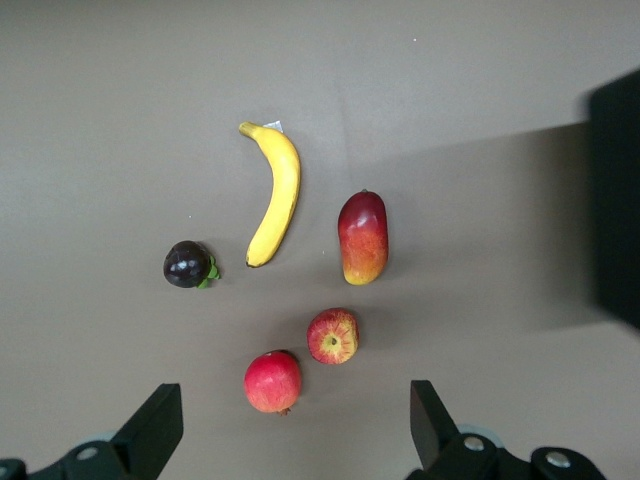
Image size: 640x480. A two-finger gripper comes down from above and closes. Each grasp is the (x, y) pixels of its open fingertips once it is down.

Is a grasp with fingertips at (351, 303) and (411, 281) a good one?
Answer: No

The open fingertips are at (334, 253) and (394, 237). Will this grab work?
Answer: Yes

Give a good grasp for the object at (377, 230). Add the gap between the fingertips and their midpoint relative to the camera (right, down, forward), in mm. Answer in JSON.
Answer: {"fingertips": [[331, 238], [394, 235]], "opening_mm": 81, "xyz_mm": [51, -10, 504]}

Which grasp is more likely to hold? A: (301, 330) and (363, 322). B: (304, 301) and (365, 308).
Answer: A

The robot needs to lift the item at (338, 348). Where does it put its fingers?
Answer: [[300, 329], [365, 334]]

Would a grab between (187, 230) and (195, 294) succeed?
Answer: Yes

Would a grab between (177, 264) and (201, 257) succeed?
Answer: No

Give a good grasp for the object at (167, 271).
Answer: [[174, 236], [206, 291]]

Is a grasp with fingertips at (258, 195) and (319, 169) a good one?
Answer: Yes

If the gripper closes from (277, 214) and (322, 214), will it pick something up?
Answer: No

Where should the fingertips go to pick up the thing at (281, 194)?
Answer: [[266, 194], [309, 191]]

